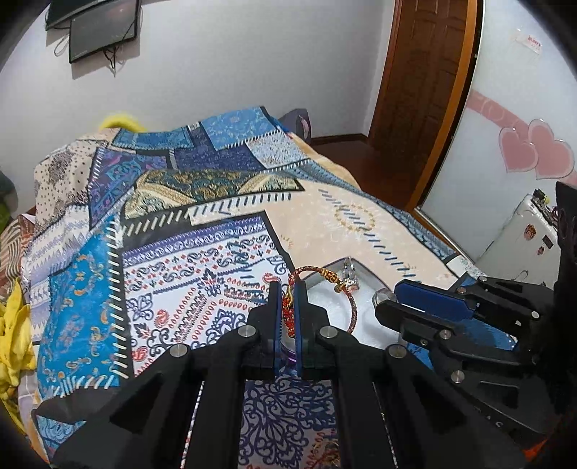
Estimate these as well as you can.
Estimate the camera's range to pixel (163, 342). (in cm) 14.8 centimeters
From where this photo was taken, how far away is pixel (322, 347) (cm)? 7.3 centimeters
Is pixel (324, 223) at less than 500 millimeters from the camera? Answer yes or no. yes
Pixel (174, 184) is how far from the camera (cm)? 25.2 centimeters
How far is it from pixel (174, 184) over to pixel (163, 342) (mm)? 190 millimeters
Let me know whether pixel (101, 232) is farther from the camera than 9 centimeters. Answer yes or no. yes
